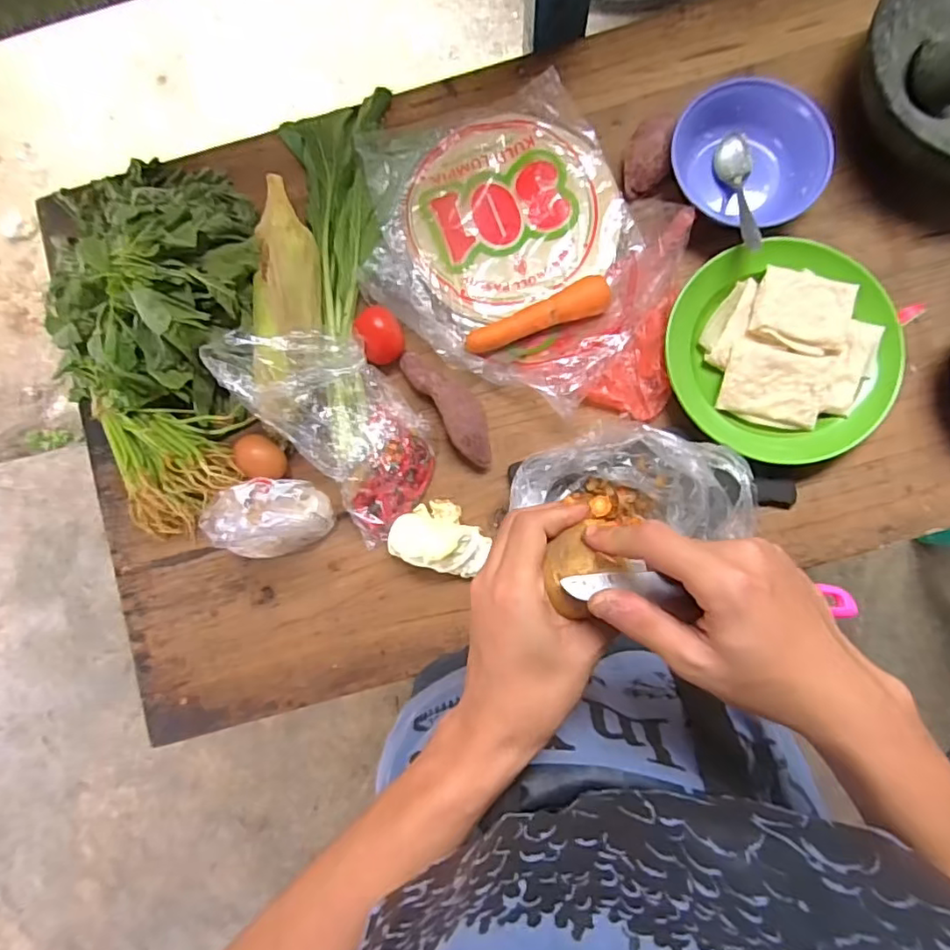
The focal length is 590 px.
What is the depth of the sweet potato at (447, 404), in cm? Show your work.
Opposite edges: (407, 351), (489, 469)
True span across the view ≈ 13.8 cm
Span in pixels = sqrt((489 - 407)^2 + (469 - 351)^2) = 144 px
Depth = focal length * true span / span in pixels = 590 * 13.8 / 144 = 56.5 cm
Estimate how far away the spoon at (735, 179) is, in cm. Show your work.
Opposite edges: (736, 134), (750, 251)
True span across the view ≈ 11.5 cm
Span in pixels = sqrt((750 - 736)^2 + (251 - 134)^2) = 118 px
Depth = focal length * true span / span in pixels = 590 * 11.5 / 118 = 57.5 cm
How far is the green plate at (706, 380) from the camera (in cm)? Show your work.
Opposite edges: (664, 351), (906, 351)
True span across the view ≈ 22.8 cm
Span in pixels = 906 - 664 = 242 px
Depth = focal length * true span / span in pixels = 590 * 22.8 / 242 = 55.6 cm
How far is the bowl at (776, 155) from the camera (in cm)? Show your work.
Opposite edges: (670, 152), (835, 152)
True span across the view ≈ 16.6 cm
Span in pixels = 835 - 670 = 165 px
Depth = focal length * true span / span in pixels = 590 * 16.6 / 165 = 59.4 cm
